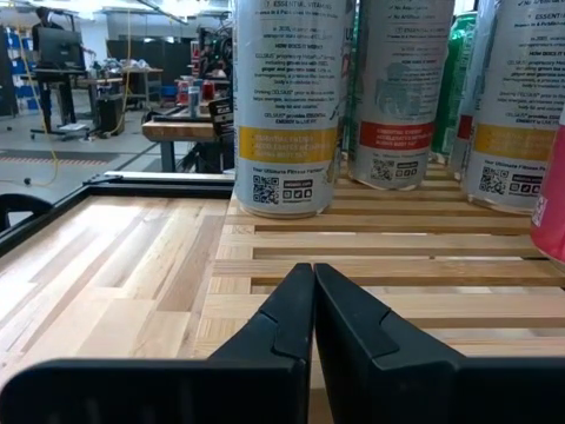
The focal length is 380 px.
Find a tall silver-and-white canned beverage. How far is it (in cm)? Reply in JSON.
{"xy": [290, 30], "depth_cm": 17.4}
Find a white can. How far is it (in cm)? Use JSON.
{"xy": [540, 30], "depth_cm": 19.3}
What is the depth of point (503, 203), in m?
0.23
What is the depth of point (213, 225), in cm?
63.4
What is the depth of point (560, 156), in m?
0.16
